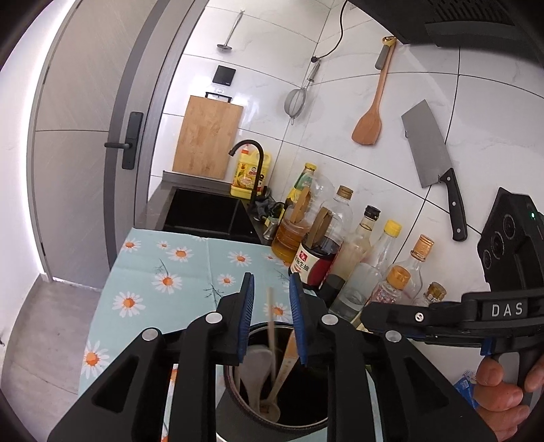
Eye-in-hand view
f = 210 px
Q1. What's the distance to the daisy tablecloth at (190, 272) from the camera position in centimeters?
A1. Approximately 42.5 centimetres.

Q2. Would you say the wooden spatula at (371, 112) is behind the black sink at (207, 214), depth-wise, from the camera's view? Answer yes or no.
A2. No.

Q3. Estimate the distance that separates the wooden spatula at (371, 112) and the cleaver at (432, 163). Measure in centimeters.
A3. Just about 24.3 centimetres.

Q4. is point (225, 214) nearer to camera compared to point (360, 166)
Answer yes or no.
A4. No.

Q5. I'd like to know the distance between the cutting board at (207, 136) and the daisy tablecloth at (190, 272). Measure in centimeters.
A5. Approximately 67.1 centimetres.

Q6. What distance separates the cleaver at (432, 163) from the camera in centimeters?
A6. Estimated at 29.7 centimetres.

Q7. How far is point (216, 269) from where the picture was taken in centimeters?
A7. 46.4 centimetres or so.

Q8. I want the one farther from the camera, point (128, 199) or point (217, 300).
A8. Point (128, 199) is farther.

